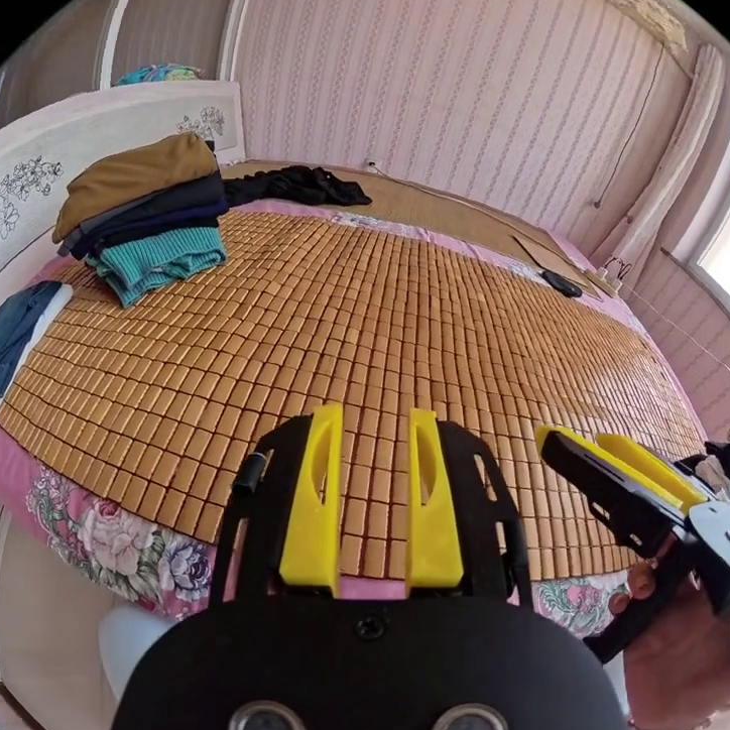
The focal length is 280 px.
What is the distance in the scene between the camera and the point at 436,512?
0.070 metres

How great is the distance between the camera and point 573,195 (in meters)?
1.360

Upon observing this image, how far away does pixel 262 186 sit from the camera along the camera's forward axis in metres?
0.873

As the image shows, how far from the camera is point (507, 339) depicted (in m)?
0.526

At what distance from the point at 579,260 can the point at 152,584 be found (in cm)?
190.0

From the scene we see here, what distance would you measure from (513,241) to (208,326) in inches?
47.62

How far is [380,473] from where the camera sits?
29.4cm

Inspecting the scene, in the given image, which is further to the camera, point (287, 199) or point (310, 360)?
point (287, 199)

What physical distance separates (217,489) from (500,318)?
1.975ft

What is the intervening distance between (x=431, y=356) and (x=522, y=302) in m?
0.397

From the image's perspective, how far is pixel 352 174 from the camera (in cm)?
141.2

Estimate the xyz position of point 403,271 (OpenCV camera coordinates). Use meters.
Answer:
(0.087, -0.215, 0.633)

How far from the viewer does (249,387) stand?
342mm

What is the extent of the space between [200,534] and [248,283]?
0.422 meters

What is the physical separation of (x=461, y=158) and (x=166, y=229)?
5.442ft

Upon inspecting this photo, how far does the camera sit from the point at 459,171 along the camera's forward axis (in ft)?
4.820

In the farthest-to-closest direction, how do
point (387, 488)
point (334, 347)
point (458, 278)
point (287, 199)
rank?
point (287, 199)
point (458, 278)
point (334, 347)
point (387, 488)

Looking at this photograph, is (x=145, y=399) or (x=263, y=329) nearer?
(x=145, y=399)

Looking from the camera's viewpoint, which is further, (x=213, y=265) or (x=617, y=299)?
(x=617, y=299)

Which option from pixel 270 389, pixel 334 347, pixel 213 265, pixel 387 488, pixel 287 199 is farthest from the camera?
pixel 287 199

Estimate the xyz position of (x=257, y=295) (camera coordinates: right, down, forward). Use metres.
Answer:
(-0.187, -0.124, 0.475)

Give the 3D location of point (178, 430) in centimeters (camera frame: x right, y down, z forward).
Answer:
(-21.6, 6.8, 28.3)

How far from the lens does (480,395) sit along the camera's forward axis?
40.4cm
